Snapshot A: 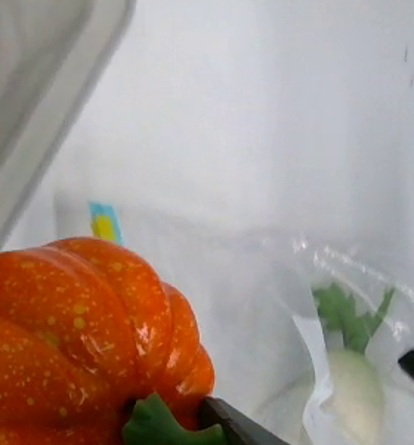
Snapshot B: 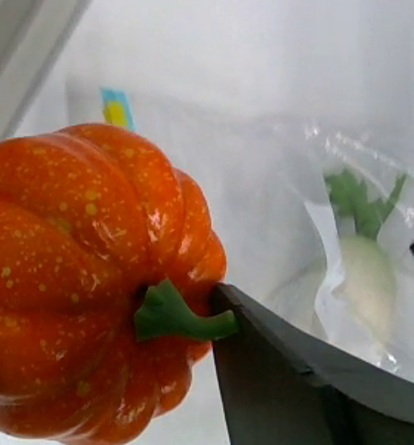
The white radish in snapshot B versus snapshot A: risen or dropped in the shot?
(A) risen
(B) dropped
A
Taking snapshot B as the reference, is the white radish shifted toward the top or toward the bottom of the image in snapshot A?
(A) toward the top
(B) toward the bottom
B
